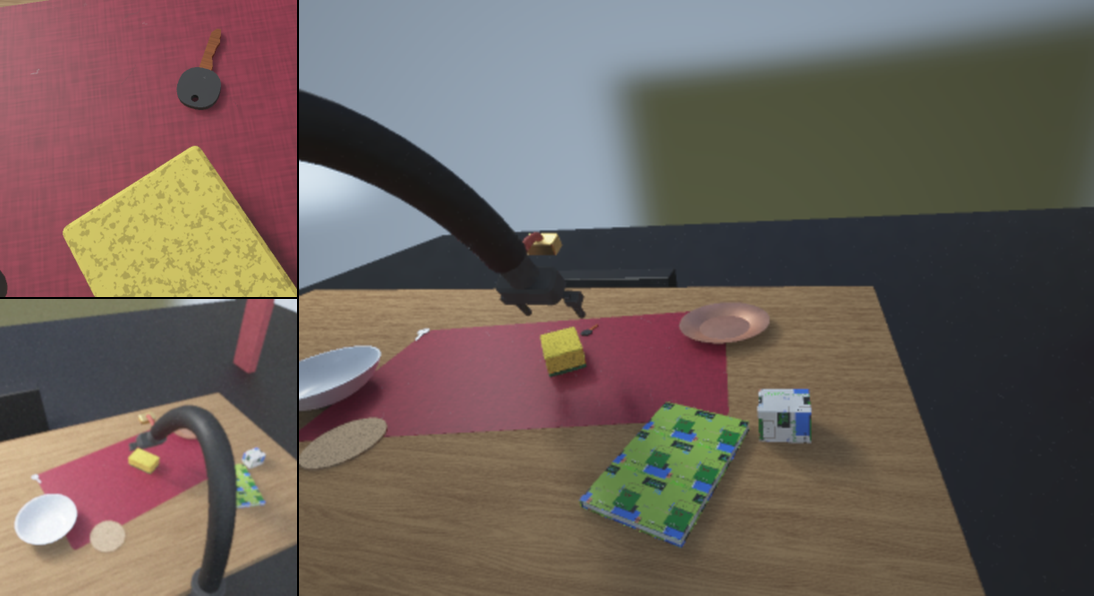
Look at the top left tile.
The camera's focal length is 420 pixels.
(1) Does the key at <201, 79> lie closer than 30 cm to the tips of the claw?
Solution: Yes.
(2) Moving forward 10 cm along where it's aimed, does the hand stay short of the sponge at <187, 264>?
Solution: No.
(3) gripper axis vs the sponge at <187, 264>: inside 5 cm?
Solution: Yes.
